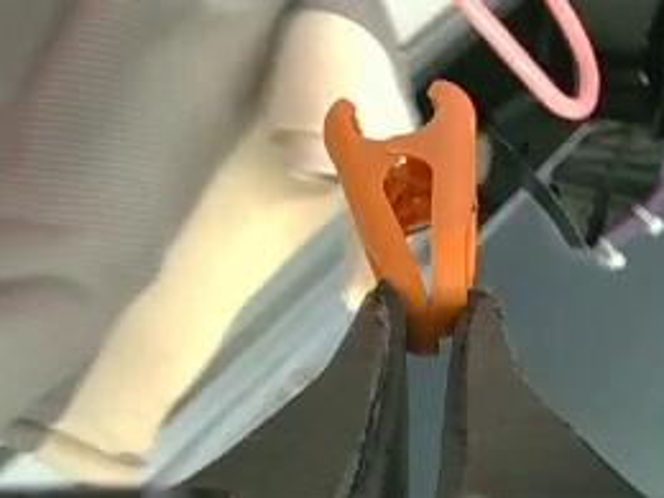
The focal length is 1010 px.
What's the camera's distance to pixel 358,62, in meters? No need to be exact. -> About 0.28m.
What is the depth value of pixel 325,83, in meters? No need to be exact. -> Approximately 0.28m.
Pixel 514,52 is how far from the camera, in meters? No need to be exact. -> Roughly 0.38m.
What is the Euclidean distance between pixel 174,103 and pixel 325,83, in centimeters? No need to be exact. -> Estimated: 4cm.
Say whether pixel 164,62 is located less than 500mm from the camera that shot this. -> yes
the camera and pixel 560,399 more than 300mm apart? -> yes
